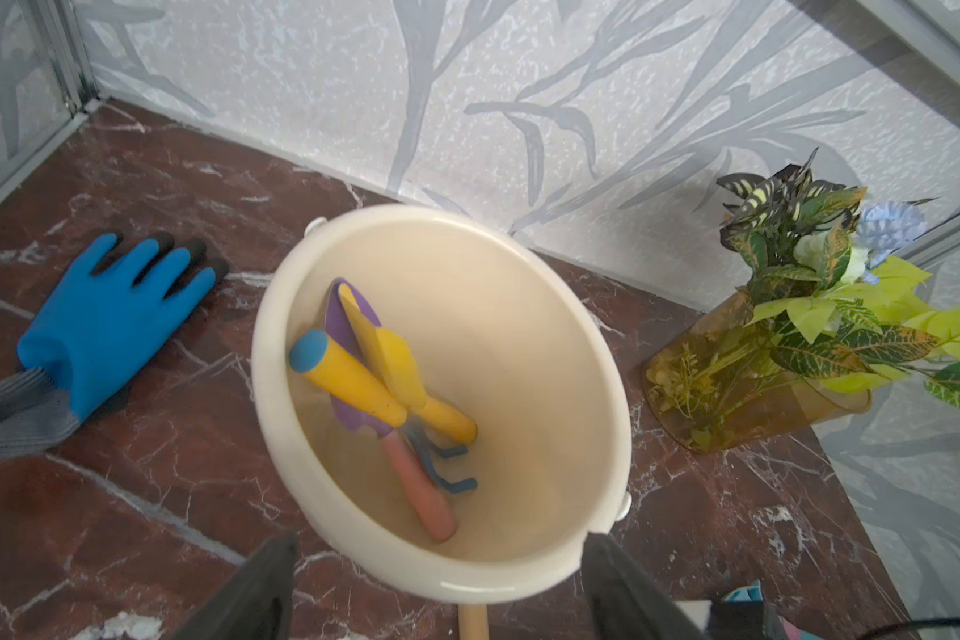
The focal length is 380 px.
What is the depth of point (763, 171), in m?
0.541
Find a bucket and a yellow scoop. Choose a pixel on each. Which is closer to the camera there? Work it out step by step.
Bucket: pixel (508, 346), depth: about 31.7 cm
Yellow scoop: pixel (387, 353), depth: about 21.7 cm
Compare the depths: 21.7 < 31.7
Closer to the camera: yellow scoop
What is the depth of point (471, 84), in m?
0.464
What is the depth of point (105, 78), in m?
0.461
